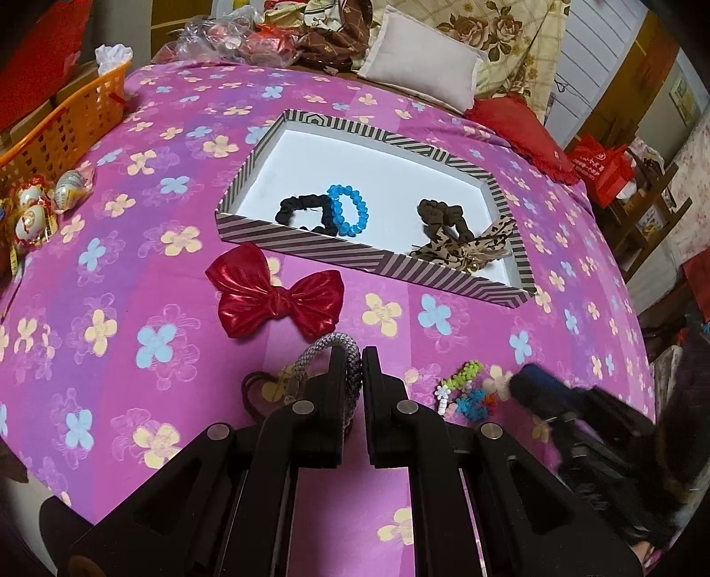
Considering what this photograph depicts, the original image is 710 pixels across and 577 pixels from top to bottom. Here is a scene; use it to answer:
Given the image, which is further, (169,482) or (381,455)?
(381,455)

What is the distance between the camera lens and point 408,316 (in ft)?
0.78

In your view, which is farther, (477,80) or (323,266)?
(477,80)

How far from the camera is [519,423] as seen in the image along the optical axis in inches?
8.22

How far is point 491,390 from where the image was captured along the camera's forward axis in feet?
0.72

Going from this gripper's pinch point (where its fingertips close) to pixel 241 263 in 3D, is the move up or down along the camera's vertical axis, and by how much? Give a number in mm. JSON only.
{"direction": "up", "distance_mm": 56}

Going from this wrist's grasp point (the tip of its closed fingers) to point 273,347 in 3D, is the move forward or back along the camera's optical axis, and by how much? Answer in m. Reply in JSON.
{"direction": "forward", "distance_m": 0.064}

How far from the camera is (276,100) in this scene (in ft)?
1.31

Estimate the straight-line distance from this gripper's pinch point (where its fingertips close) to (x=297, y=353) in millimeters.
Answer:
78

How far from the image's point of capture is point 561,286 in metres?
0.34

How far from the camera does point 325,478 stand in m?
0.16

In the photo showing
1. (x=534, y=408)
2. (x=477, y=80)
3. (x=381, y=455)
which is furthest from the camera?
(x=477, y=80)

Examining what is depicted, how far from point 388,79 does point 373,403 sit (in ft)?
3.03

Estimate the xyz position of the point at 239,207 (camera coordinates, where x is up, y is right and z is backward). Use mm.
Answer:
(83, -111, -248)

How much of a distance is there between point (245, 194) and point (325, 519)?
11.66 inches

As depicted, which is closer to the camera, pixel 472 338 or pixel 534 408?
pixel 534 408

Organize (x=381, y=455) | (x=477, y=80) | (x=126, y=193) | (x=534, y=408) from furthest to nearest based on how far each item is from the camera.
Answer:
(x=477, y=80) → (x=126, y=193) → (x=534, y=408) → (x=381, y=455)

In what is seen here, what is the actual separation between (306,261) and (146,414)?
7.33 inches

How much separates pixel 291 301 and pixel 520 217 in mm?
414

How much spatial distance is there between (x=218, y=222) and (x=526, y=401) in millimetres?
260

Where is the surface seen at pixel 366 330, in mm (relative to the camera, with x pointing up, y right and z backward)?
(-32, 13, -221)

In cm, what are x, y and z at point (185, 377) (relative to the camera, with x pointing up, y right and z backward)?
(-6.3, -12.0, -16.4)

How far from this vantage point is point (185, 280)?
201 mm

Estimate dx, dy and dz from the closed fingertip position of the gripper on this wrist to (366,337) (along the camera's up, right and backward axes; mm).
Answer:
(-3, 13, -88)

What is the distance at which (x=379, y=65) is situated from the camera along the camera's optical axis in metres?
0.65

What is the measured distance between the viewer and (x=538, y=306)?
0.29 m

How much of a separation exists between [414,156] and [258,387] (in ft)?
1.18
